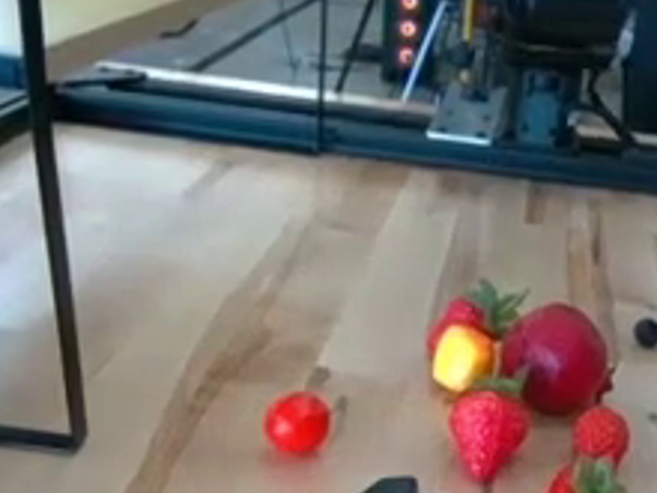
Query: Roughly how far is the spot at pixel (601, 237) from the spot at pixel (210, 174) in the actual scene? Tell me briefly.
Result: My estimate is 10.3in.
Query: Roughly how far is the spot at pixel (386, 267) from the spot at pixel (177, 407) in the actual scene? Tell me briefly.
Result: My estimate is 6.9in.
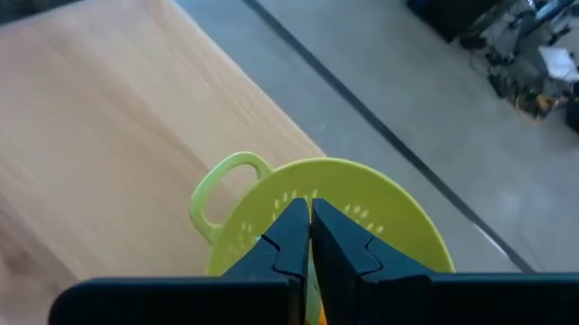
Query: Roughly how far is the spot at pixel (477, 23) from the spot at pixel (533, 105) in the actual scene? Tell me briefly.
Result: My estimate is 30.1in.
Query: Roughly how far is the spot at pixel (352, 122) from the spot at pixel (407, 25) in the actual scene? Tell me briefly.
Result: My estimate is 41.9in.
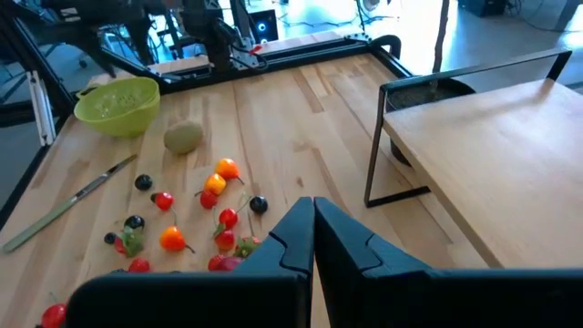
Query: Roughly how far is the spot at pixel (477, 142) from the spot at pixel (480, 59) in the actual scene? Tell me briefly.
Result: My estimate is 97.4in.
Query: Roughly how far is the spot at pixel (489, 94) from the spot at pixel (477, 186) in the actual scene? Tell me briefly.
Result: My estimate is 5.6in.
